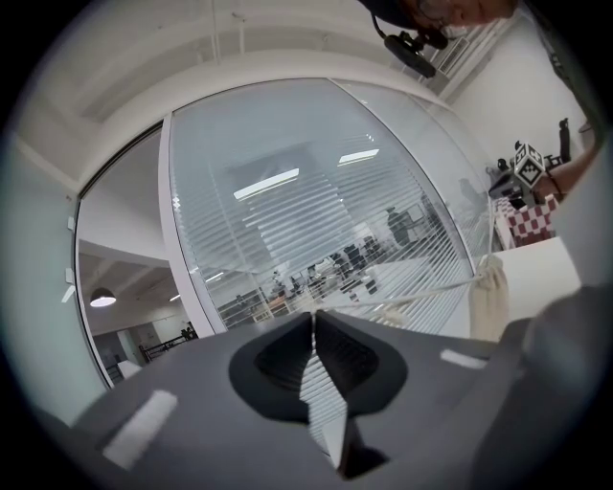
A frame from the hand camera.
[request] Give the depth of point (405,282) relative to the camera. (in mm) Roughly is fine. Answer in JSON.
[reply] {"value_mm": 444}
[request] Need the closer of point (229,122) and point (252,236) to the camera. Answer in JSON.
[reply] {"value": "point (252,236)"}
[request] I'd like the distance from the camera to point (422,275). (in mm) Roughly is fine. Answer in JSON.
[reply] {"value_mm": 462}
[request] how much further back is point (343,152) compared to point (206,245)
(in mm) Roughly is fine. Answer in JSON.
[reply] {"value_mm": 170}
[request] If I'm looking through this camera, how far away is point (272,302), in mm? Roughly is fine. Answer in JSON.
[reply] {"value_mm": 365}
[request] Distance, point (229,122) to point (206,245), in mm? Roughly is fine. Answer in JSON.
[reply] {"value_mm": 565}
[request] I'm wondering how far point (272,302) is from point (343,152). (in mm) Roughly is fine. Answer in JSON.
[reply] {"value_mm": 615}
